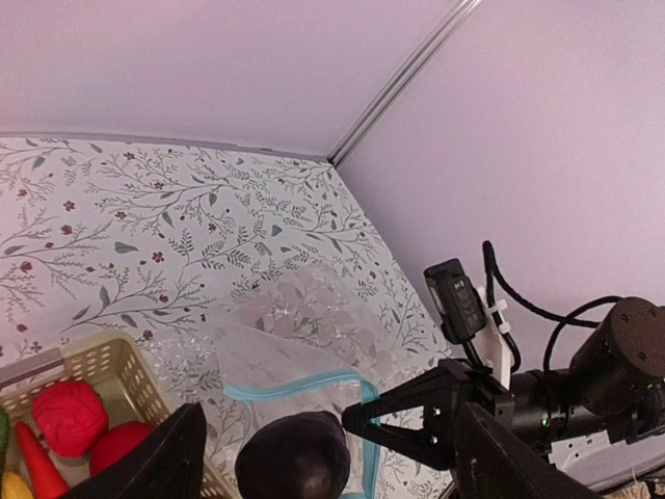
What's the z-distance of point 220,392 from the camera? Roughly 362 millimeters.
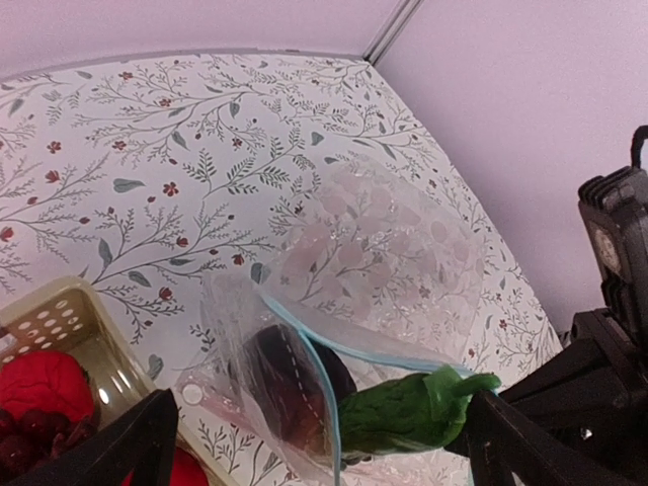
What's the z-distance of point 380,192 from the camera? Roughly 462 millimeters.
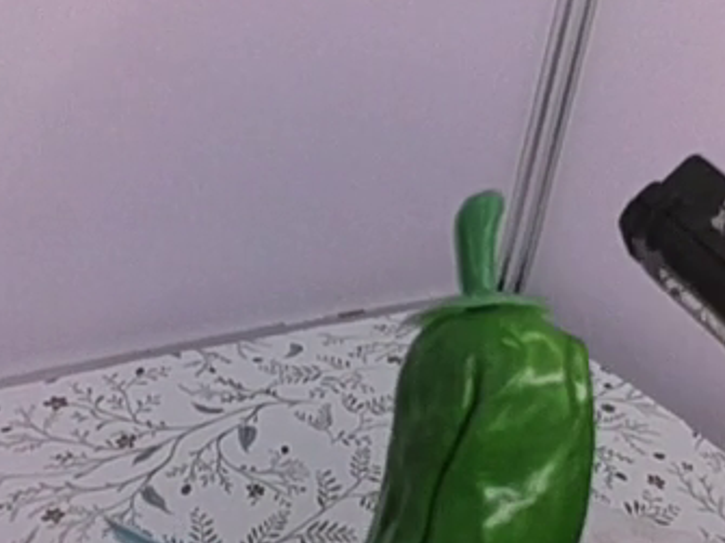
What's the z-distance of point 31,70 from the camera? Roughly 496 millimeters.
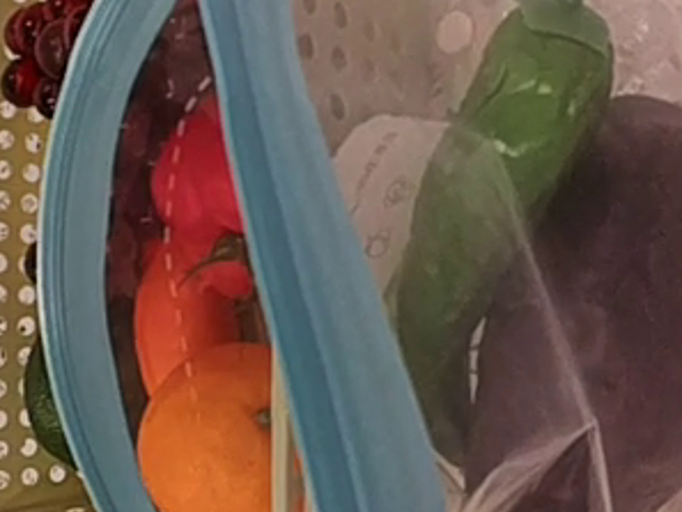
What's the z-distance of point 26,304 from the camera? Roughly 358 millimeters.
